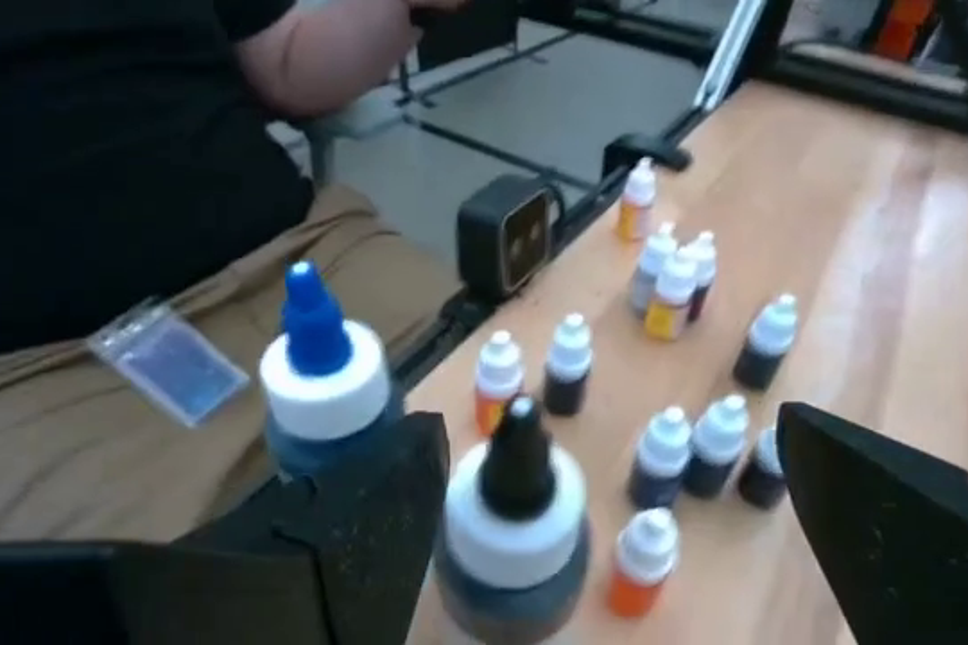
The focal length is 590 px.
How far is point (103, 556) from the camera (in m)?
0.036
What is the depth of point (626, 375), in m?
0.272
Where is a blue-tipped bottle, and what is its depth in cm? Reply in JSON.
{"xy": [325, 373], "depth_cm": 13.1}
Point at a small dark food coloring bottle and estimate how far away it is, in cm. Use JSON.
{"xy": [570, 348], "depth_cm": 22.7}
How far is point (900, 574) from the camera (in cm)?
7.5
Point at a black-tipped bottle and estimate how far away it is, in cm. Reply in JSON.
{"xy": [511, 584], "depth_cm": 11.3}
